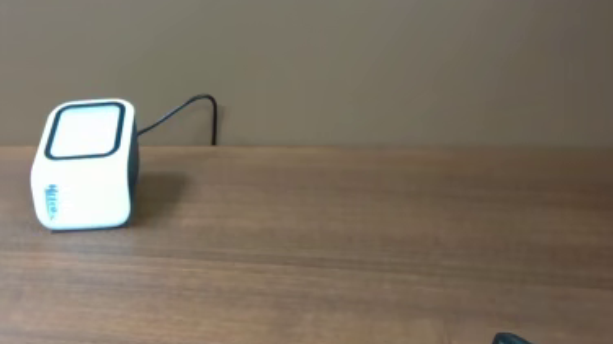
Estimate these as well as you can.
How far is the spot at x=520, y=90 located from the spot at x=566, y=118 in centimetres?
6.1
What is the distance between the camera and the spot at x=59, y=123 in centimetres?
49.3
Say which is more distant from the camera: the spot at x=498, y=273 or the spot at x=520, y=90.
spot at x=520, y=90
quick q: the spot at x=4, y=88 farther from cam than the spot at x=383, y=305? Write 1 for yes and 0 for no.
1
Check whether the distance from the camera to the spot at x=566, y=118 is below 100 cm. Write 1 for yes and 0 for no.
1
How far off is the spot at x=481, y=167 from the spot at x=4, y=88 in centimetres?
56.9
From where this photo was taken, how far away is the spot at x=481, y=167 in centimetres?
58.4
